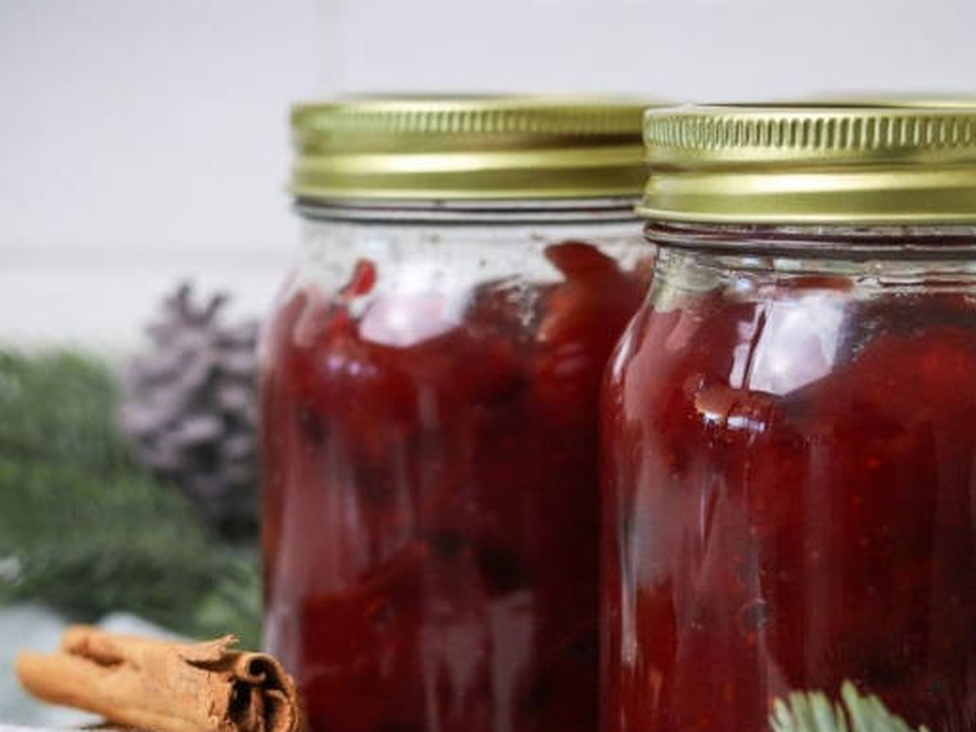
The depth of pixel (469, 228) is 18in.
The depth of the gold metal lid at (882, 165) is 15in.
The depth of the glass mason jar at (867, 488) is 16in.
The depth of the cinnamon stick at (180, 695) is 18in.
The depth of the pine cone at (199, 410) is 24in.
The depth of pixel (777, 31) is 29in.
